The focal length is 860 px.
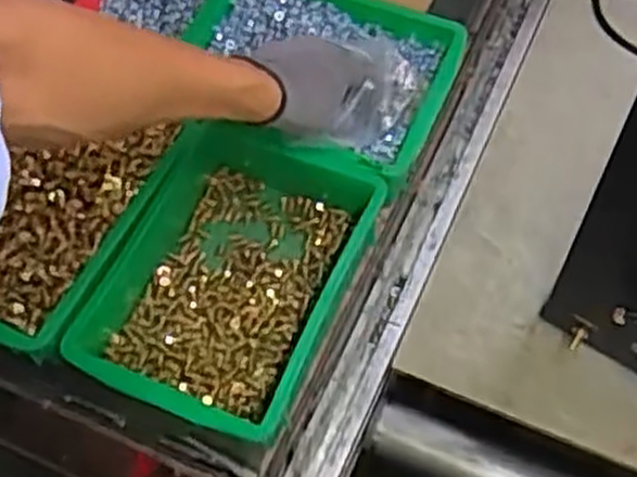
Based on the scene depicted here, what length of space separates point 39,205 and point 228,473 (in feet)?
0.864

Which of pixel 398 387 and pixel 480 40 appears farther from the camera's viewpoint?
pixel 480 40

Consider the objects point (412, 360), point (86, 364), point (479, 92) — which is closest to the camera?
point (86, 364)

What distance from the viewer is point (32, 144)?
18.95 inches

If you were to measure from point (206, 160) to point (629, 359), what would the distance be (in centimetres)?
40.1

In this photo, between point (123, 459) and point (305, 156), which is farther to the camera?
point (123, 459)

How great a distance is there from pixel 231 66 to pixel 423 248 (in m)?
0.272

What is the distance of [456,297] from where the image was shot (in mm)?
757

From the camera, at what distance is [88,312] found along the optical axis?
69.5 centimetres

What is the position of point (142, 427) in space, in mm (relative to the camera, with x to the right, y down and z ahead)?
(-140, 151, 705)

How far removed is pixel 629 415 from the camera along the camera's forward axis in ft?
2.317

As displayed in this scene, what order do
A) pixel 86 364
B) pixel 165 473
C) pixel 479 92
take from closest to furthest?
pixel 86 364 → pixel 479 92 → pixel 165 473

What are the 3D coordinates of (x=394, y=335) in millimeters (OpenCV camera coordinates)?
(65, 83, 744)

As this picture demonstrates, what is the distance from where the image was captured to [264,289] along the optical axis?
2.446ft

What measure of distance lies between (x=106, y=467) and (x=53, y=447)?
2.89 inches

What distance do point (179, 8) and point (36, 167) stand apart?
0.241 meters

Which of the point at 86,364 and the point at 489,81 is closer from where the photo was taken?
the point at 86,364

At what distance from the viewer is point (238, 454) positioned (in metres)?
0.702

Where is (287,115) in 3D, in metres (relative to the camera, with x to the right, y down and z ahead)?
(-0.024, -0.094, 0.656)

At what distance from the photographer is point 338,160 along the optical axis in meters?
0.732

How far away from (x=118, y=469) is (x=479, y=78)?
61.2 cm

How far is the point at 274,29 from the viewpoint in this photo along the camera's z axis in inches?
32.70

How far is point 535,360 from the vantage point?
28.69 inches
